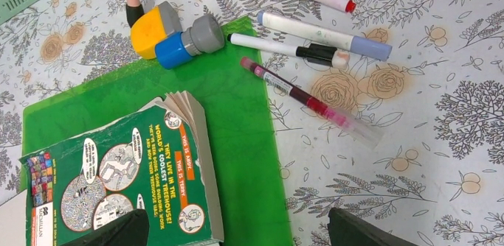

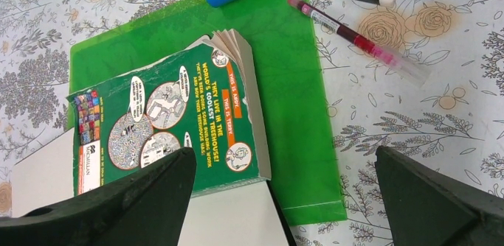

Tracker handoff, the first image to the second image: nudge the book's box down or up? up
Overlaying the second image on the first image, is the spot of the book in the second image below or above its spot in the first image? above
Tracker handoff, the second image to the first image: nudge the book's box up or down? down
